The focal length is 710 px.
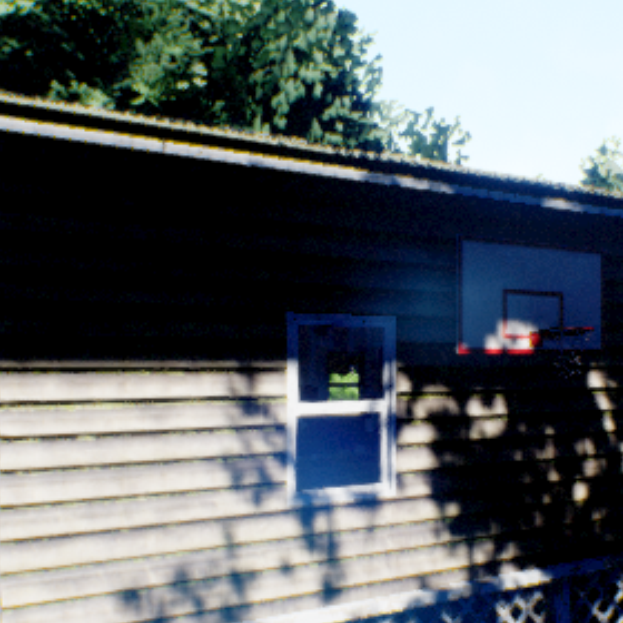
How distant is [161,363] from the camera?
550 centimetres

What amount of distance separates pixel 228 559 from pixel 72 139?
3272mm

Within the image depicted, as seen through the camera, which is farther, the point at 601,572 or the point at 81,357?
the point at 601,572

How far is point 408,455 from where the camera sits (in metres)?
6.28

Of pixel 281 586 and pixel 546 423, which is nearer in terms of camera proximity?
pixel 281 586

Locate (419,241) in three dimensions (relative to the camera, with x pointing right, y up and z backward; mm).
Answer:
(1001, 619, -6506)

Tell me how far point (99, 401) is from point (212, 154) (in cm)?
202

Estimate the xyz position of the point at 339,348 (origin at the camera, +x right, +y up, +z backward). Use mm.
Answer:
(716, -933, -17179)

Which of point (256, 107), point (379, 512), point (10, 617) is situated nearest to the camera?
point (10, 617)

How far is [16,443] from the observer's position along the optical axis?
5.06 m

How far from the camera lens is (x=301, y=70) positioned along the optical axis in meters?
25.8

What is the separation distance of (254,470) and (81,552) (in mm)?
1390

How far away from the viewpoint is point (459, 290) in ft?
20.4

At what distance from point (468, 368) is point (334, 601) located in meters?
2.44

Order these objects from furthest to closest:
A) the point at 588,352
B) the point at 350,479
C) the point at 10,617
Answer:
the point at 350,479 > the point at 588,352 > the point at 10,617

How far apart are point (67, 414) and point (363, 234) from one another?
2811 millimetres

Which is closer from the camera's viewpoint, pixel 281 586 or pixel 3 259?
pixel 3 259

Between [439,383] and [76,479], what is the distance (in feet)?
10.4

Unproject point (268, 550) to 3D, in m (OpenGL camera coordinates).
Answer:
(-0.34, -1.96, -5.69)

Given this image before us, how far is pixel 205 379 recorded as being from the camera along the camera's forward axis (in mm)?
5620

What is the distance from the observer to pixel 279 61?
1062 inches

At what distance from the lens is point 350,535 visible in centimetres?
599

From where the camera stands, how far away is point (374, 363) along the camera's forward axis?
17.5 m
